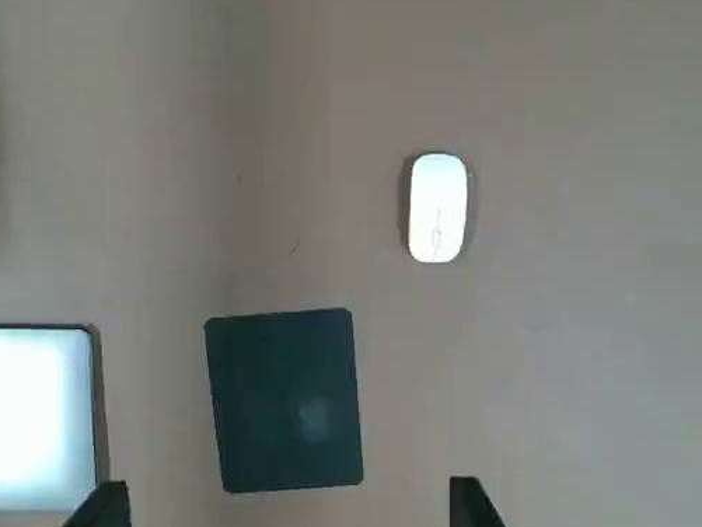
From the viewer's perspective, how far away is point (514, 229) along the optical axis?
0.600 meters

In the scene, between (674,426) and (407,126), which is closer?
(407,126)

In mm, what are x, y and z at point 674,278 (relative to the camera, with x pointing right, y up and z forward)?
(355, -17, 610)

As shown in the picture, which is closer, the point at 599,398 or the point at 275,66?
the point at 275,66

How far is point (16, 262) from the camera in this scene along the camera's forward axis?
581mm

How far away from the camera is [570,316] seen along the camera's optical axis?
61.0 centimetres

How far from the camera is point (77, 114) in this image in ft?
1.871

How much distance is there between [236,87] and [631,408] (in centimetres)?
56.4

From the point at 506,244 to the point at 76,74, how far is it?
1.621 feet

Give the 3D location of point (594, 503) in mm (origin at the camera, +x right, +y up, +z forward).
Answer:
(284, -281, 630)

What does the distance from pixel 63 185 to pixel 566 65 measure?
0.550m

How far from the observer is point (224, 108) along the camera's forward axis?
1.890 ft

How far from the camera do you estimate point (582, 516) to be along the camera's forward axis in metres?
0.630

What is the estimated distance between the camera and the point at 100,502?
0.391 feet

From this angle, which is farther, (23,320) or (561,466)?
(561,466)

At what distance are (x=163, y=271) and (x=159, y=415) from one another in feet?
0.546

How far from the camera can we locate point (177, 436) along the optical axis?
0.604 metres

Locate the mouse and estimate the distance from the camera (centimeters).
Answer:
[437,208], 58.3 centimeters
